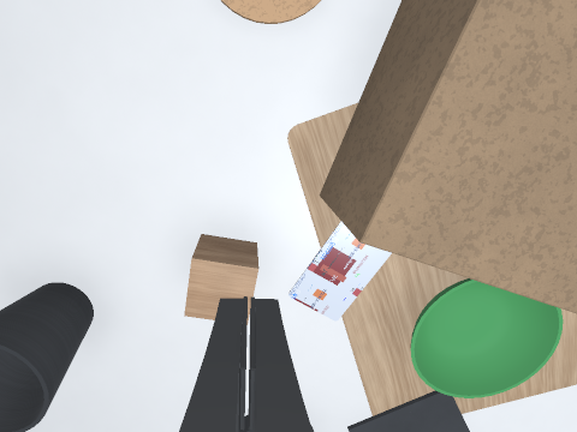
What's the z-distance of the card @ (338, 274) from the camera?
Maybe 28.3 centimetres.
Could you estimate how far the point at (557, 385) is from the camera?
I'd estimate 35.2 centimetres.
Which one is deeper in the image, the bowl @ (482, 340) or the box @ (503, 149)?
I'd go with the bowl.
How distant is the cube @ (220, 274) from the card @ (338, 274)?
Around 11.1 centimetres.
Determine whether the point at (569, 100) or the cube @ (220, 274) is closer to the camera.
The point at (569, 100), I think.
